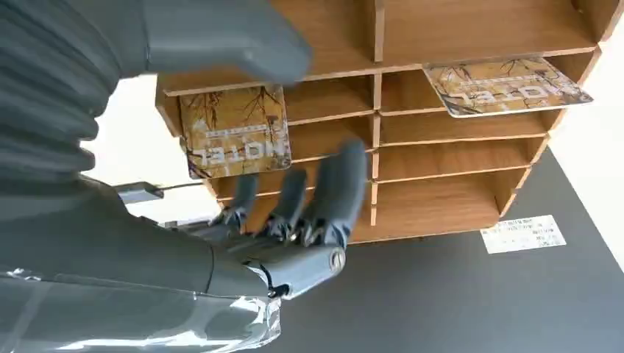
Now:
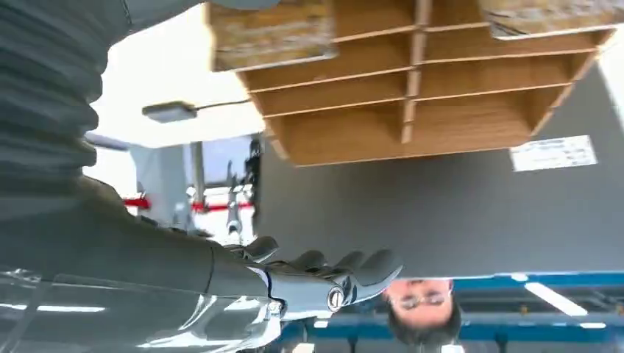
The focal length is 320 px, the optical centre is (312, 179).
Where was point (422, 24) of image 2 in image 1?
[378, 109]
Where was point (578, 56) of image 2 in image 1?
[532, 139]
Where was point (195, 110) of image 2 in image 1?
[160, 191]
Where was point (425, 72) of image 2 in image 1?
[386, 155]
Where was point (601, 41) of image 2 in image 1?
[550, 126]
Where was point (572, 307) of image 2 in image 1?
out of view
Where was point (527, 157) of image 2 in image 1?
[499, 238]
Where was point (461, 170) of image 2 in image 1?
[435, 253]
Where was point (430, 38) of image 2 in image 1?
[387, 123]
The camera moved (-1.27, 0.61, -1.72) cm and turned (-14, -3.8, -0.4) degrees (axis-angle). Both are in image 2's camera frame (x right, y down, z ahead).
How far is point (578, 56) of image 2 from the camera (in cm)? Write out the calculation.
Same point in image 1: (532, 139)
Lens distortion: small
With the camera's turn undone = (532, 139) rotated by (14, 3.8, 0.4) degrees = (581, 53)
Shift in x = 581 - 578 = 3 px, too small to triangulate
Depth ≈ 18.3 cm
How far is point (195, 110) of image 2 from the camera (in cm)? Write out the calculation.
Same point in image 1: (160, 191)
Lens distortion: small
With the camera's turn undone = (160, 191) rotated by (14, 3.8, 0.4) degrees = (183, 112)
Shift in x = 183 - 195 = -12 px
Pixels from centre = 183 - 312 = -129 px
Depth = (focal length × move right - pixels from centre × move ahead) / shift = (320 × (-1.27) - (-129) × (-1.72)) / (-12) = (-406.4 - 221.88) / (-12) = -628.28 / (-12) = 52.4 cm
